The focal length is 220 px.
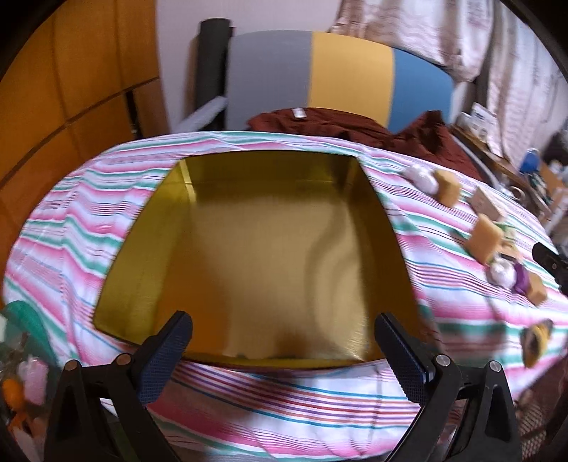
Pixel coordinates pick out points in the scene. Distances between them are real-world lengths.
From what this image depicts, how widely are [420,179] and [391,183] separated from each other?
0.063 metres

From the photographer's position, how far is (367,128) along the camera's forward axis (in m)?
0.783

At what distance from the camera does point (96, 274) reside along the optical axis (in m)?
0.210

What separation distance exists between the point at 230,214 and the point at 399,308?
0.745 feet

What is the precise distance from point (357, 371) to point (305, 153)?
0.278 metres

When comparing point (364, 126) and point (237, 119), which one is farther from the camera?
point (237, 119)

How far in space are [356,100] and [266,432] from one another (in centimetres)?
106.6

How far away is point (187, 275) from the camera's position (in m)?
0.219

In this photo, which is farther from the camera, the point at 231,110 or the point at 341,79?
the point at 231,110

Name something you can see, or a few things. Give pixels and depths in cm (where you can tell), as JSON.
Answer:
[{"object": "striped cloth", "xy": [71, 227]}, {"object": "gold tin", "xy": [270, 245], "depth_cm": 24.8}]

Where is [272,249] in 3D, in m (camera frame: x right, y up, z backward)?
(-0.010, -0.001, -0.244)

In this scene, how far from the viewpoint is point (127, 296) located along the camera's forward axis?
0.180 m

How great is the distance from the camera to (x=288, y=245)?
0.814 feet

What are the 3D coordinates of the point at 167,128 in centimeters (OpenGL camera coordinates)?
(-74.2, 77.8, -111.8)

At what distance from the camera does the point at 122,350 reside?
157 millimetres

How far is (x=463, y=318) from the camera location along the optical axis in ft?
0.593

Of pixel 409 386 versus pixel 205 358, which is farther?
pixel 205 358

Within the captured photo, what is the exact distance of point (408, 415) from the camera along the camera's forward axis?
126 mm
